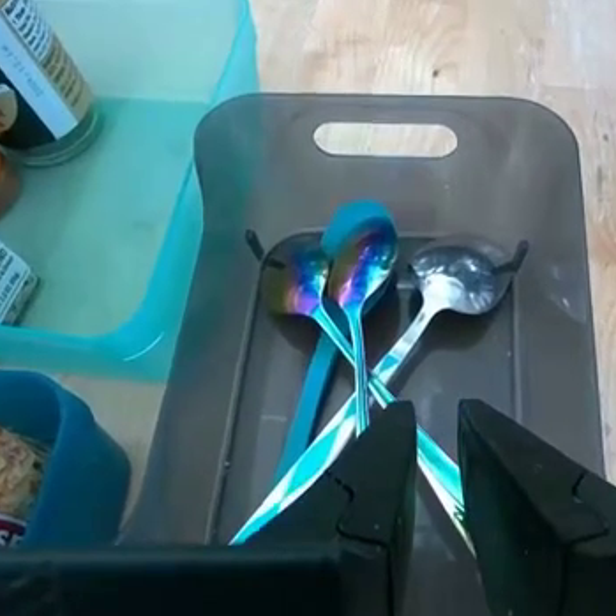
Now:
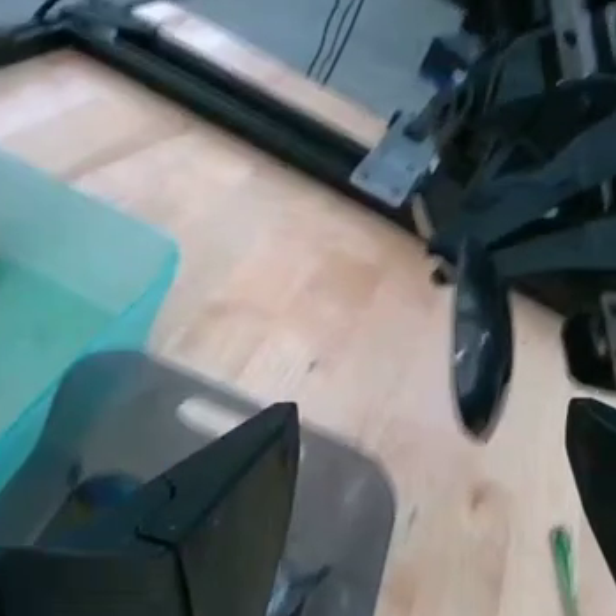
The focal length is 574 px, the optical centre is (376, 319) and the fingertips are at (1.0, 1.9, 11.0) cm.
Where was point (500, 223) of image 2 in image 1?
out of view
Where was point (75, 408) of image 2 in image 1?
[222, 183]
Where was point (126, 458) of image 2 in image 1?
[295, 214]
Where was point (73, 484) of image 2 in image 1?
[259, 255]
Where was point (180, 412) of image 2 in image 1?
[319, 138]
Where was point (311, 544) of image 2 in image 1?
[494, 225]
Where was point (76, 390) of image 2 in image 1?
[212, 156]
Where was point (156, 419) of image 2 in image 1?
[299, 159]
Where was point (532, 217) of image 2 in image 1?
out of view
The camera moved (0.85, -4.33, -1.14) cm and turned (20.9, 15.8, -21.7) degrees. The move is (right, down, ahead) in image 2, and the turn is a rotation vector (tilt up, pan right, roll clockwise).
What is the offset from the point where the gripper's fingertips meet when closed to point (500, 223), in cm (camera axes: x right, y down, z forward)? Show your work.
Match in image 1: out of view, so can't triangulate
Estimated depth ~ 17.1 cm
Right of the camera = (x - centre x) * depth / focal length = (500 - 376) * 17.1 / 574 = 3.7 cm
Down from the camera = (y - centre y) * depth / focal length = (223 - 319) * 17.1 / 574 = -2.9 cm
From the fingertips = (right, down, depth) - fingertips = (3.7, -2.9, 17.1) - (1.0, 1.9, 11.0) = (2.7, -4.8, 6.1) cm
Would the fingertips close on that exact spot? no
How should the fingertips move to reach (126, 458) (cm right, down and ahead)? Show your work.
Match in image 1: (295, 214)
Lens distortion: small
Corrected for the turn = (295, 214) rotated by (-20.9, -15.8, 21.7) degrees = (135, 366)
Disparity in y = 366 - 458 = -92 px
Pixels from centre = 366 - 319 = 47 px
Depth = (focal length * move down - pixels from centre * move ahead) / disparity = (574 * (-4.33) - 47 * (-1.14)) / (-92) = (-2485.42 - (-53.58)) / (-92) = -2431.84 / (-92) = 26.4 cm
Right of the camera ~ -11.7 cm
Down from the camera ~ 6.5 cm
From the fingertips = (right, down, depth) - fingertips = (-11.7, 6.5, 26.4) - (1.0, 1.9, 11.0) = (-12.7, 4.6, 15.4) cm
Would the fingertips close on that exact spot? no
